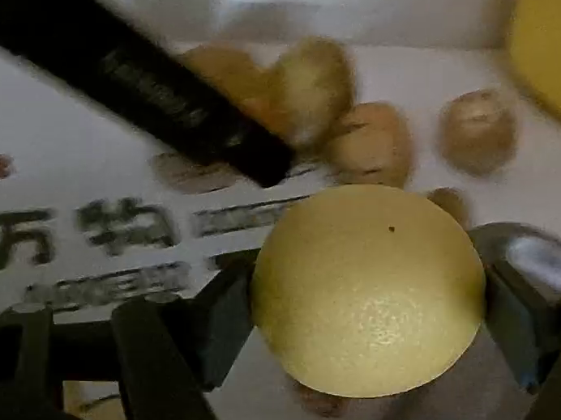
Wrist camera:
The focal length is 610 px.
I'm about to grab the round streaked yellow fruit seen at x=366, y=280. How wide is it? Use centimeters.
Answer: Best guess: 5.0 centimeters.
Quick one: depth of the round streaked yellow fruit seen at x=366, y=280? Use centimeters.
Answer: Somewhere near 11.8 centimeters.
